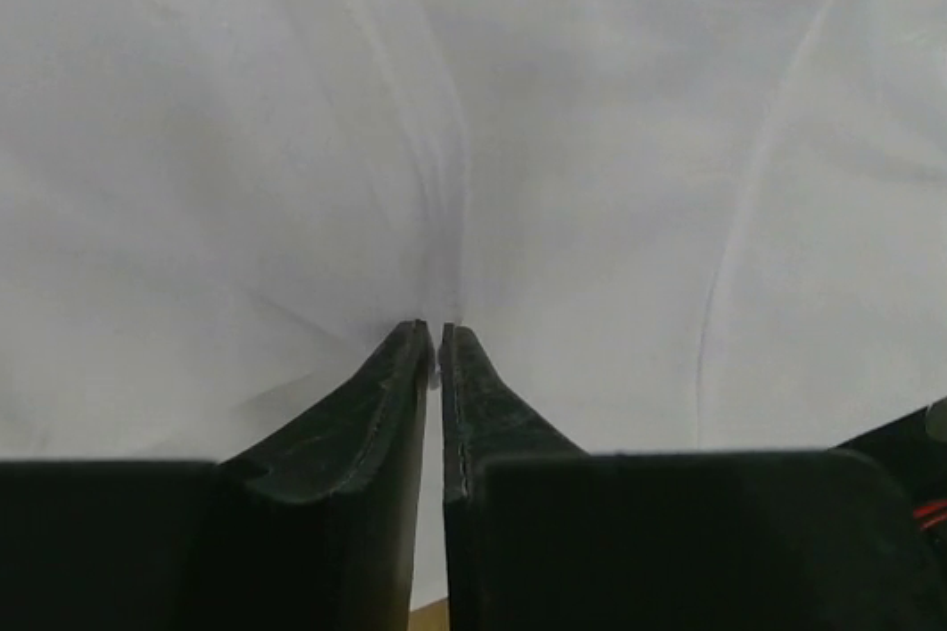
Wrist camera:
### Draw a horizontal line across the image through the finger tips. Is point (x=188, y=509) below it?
Yes.

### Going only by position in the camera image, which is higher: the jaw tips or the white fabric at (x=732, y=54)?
In the camera image, the white fabric at (x=732, y=54) appears higher than the jaw tips.

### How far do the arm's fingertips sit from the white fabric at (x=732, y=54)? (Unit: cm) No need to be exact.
10 cm in a straight line.

